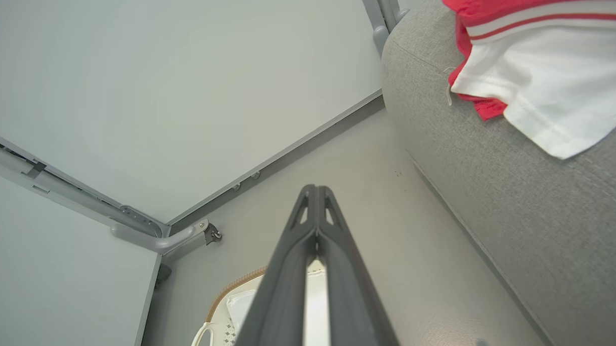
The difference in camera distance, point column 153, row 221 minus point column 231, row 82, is 25.7 cm.
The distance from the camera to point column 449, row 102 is 25.1 cm.
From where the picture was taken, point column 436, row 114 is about 27.7 cm away.
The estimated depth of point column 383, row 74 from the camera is 40.7 cm.
